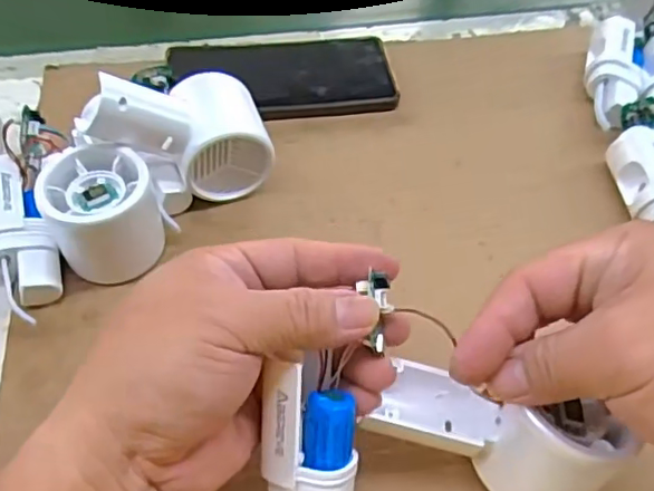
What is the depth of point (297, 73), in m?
0.46
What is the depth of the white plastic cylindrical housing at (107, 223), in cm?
36.0
